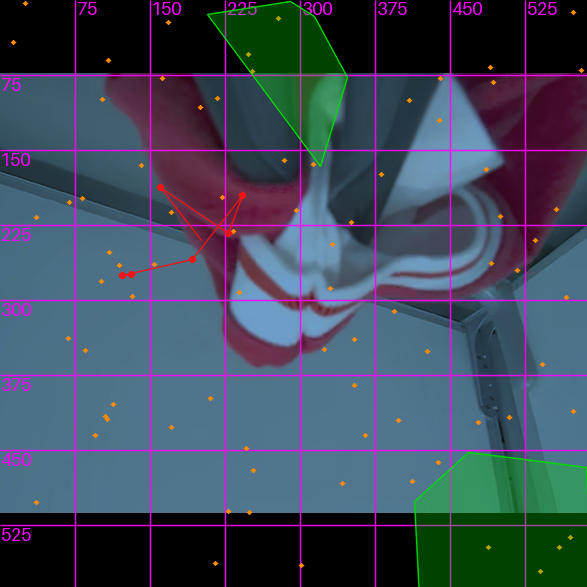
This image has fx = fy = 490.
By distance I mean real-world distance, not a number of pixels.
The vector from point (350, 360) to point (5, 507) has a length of 17.7 inches.
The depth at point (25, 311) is 23.0 inches.
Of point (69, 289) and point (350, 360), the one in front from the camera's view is point (69, 289).
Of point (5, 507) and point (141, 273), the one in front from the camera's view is point (5, 507).
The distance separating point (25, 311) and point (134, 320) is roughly 4.6 inches.
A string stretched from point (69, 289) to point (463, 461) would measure 23.3 inches.
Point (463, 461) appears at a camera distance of 27.7 inches.
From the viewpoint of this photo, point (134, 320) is 24.7 inches away.
